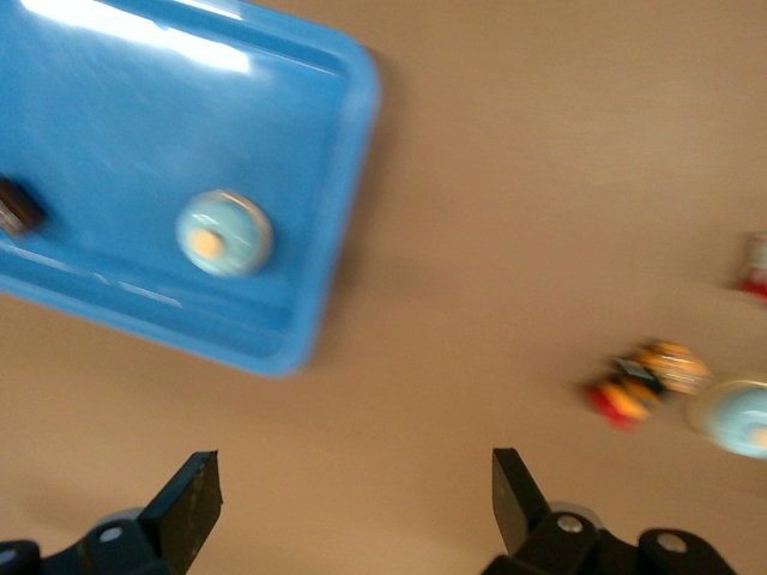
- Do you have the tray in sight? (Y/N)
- Y.
